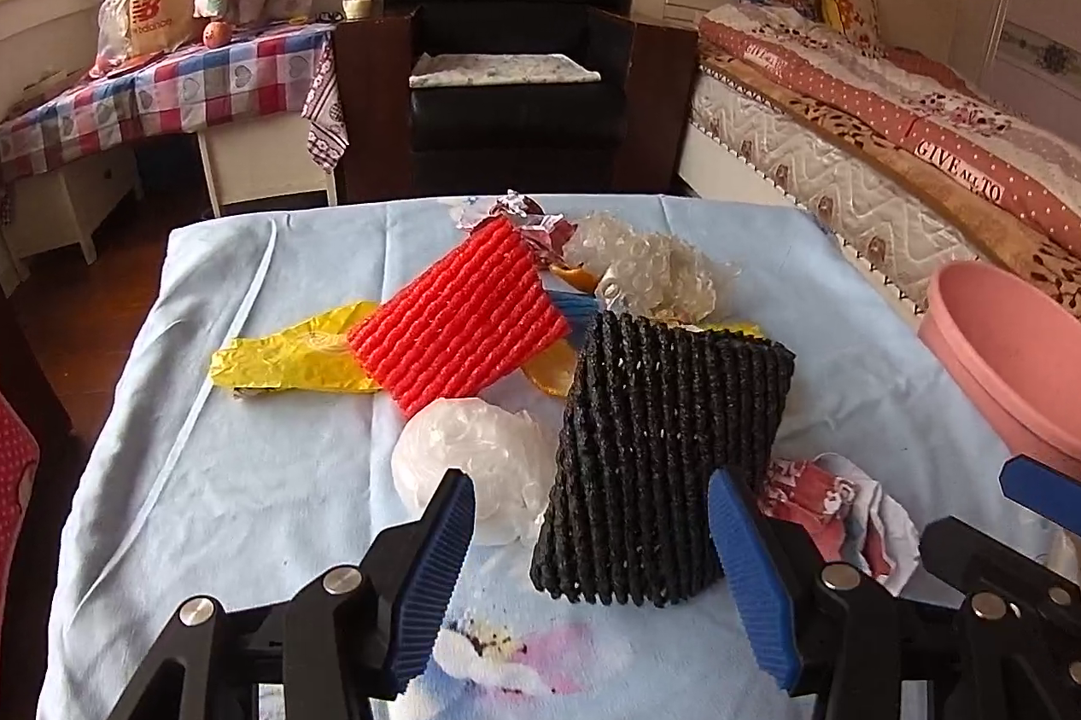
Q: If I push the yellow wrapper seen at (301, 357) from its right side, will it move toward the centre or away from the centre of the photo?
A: away from the centre
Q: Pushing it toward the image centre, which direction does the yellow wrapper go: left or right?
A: right
